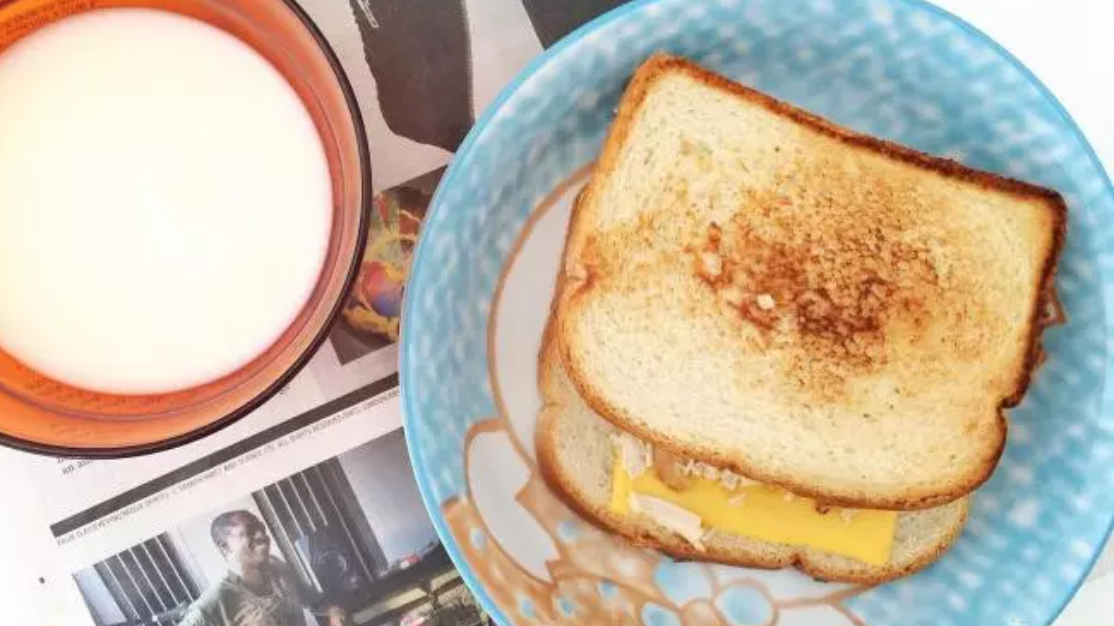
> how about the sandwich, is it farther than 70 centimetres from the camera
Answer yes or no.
No.
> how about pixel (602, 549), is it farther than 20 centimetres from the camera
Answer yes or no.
Yes.
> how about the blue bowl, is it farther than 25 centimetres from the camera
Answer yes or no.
Yes.
